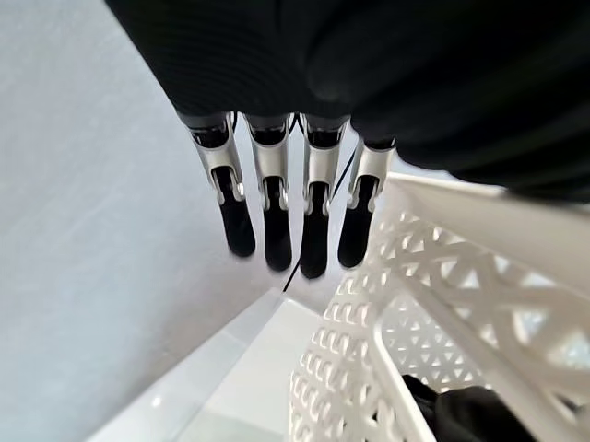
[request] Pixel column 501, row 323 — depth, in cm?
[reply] roughly 6.8 cm
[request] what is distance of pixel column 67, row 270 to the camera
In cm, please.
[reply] roughly 57.1 cm
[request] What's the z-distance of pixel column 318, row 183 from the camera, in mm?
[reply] roughly 123 mm
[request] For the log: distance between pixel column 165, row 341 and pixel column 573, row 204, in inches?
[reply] roughly 24.5 in
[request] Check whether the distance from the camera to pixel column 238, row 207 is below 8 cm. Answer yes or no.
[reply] no
